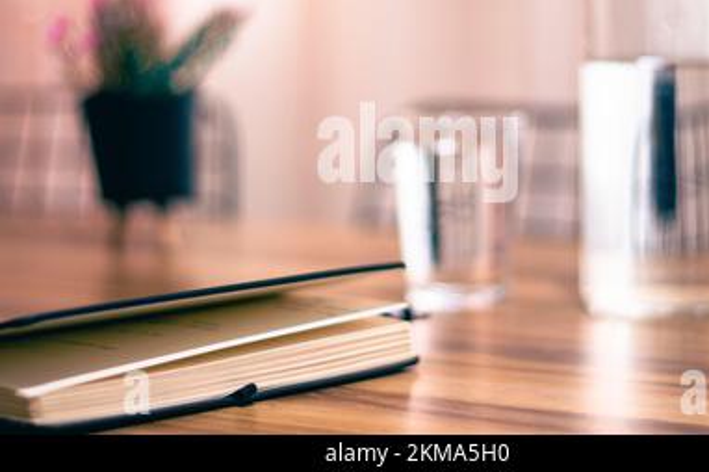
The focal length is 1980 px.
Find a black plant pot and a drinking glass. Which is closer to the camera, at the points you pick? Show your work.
Black plant pot: pixel (141, 147), depth ≈ 147.7 cm
Drinking glass: pixel (457, 203), depth ≈ 113.3 cm
Comparison: 113.3 < 147.7
Answer: drinking glass
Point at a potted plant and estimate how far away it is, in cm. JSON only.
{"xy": [140, 95], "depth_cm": 147.3}
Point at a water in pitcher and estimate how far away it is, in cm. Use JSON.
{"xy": [667, 188], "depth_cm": 105.0}
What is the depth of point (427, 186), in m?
1.131
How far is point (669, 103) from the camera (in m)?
1.052
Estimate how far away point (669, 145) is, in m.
1.053
